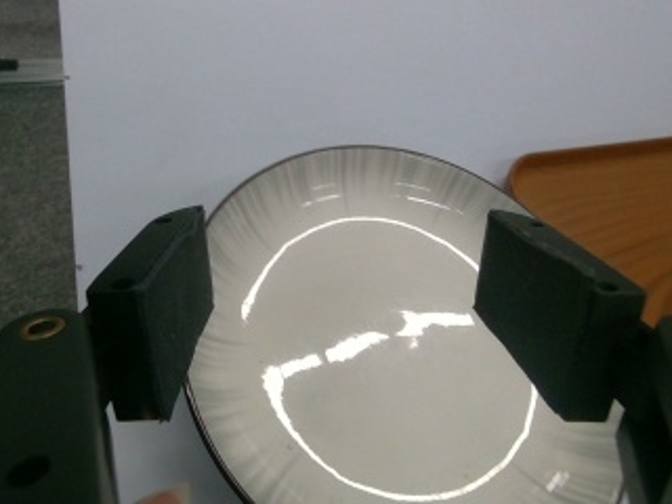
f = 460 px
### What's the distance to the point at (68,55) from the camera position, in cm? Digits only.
25.5

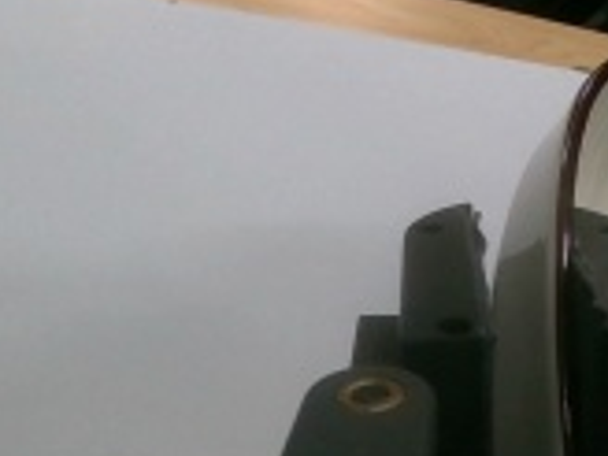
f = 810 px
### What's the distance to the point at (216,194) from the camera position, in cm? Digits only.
31.9

